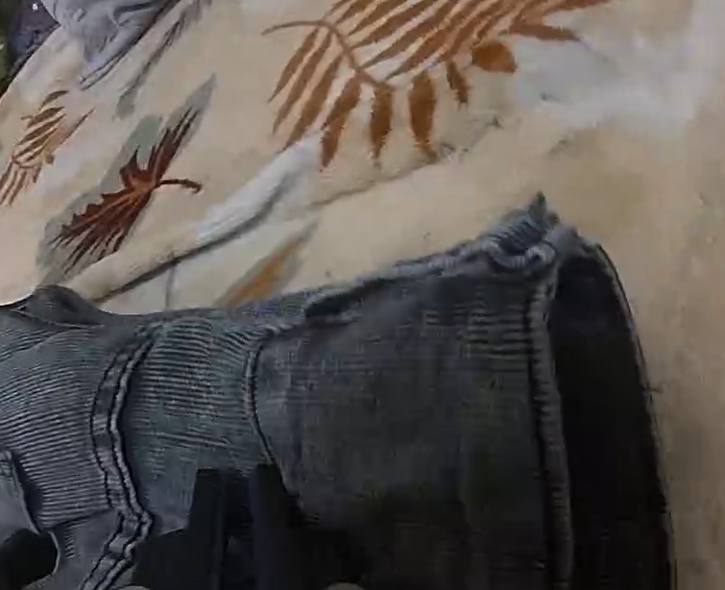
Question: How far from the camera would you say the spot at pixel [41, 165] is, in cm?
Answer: ~41.4 centimeters.

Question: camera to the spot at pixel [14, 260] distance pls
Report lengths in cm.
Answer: ~34.5 centimeters.

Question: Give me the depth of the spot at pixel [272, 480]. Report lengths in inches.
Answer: ~4.6 inches.

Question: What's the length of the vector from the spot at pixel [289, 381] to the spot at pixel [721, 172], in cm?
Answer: ~11.0 centimeters.

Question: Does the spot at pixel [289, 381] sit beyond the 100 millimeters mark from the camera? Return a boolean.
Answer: True

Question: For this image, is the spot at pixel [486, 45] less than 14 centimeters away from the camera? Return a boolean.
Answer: False

